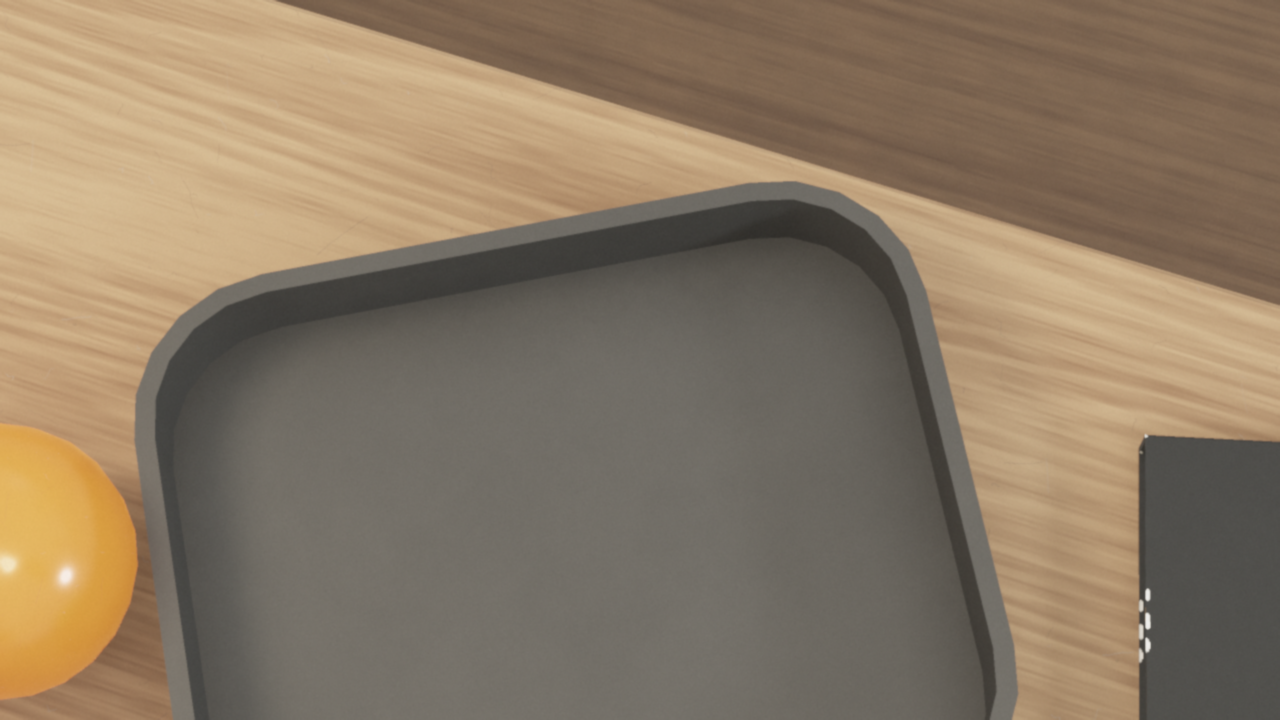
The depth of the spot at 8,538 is 0.72m.
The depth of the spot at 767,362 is 0.81m.
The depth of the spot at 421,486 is 0.79m.
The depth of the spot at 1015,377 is 0.81m.
